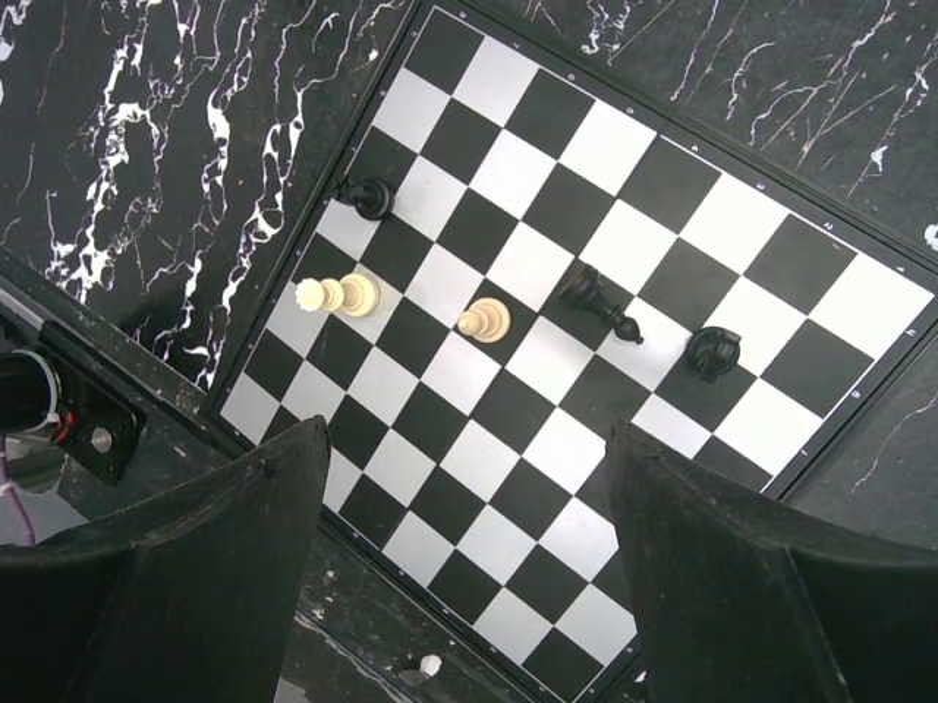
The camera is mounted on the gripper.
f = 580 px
Is there a chessboard in this image?
Answer: yes
